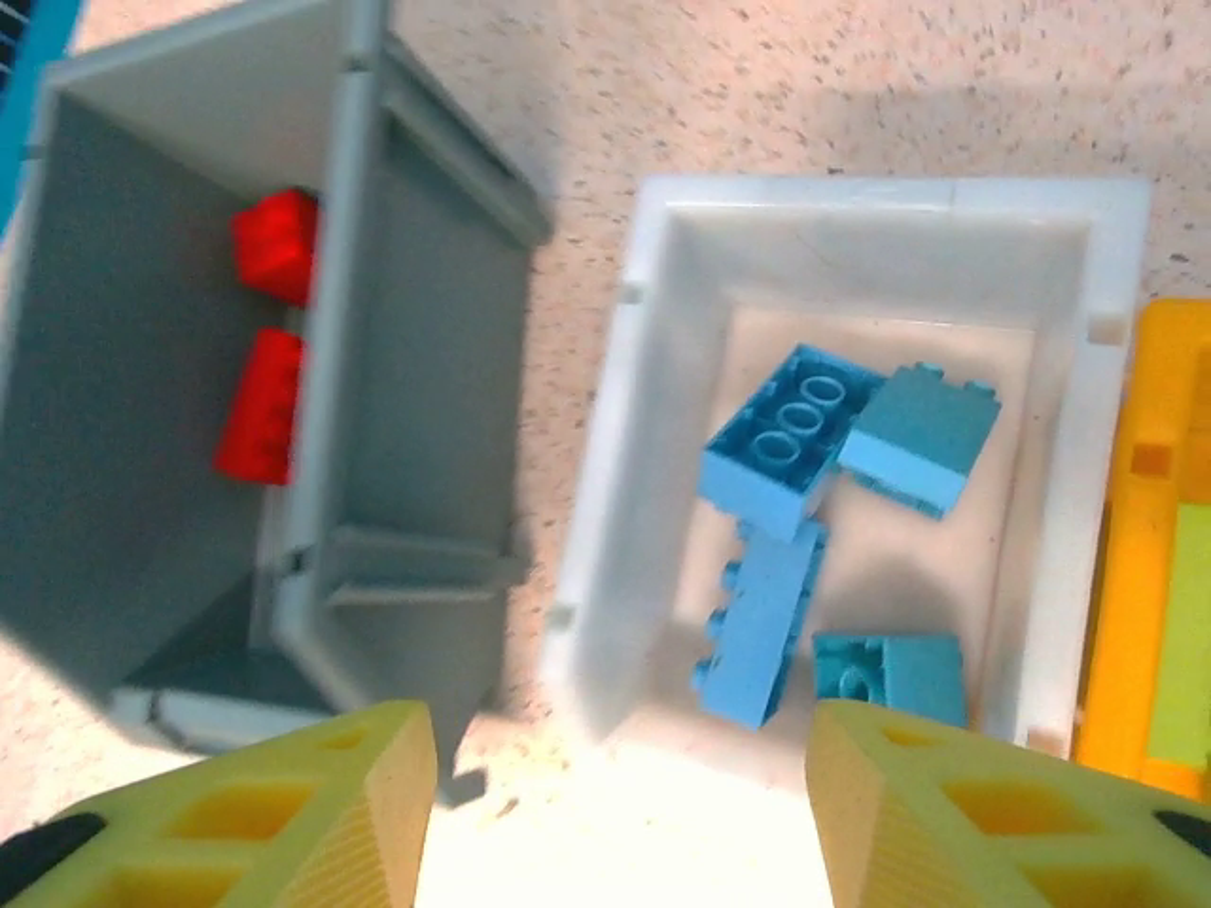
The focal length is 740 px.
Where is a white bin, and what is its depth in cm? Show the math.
Pixel: (1003, 282)
Opposite edges: (794, 782), (885, 180)
Span in the image = sqrt((885 - 794)**2 + (782 - 180)**2) = 609 px
Real span ~ 16.3 cm
Depth = focal length * real span / span in the image = 740 * 16.3 / 609 = 19.8 cm
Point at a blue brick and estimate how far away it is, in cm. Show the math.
Pixel: (767, 471)
Opposite edges: (739, 411), (835, 460)
Span in the image = sqrt((835 - 739)**2 + (460 - 411)**2) = 108 px
Real span ~ 3.1 cm
Depth = focal length * real span / span in the image = 740 * 3.1 / 108 = 21.2 cm
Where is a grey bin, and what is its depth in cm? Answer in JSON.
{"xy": [224, 613], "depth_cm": 31.6}
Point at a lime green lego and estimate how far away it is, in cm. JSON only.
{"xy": [1179, 738], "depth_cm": 17.5}
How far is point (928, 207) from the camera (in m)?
0.175
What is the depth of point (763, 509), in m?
0.204
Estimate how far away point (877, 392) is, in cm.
22.6
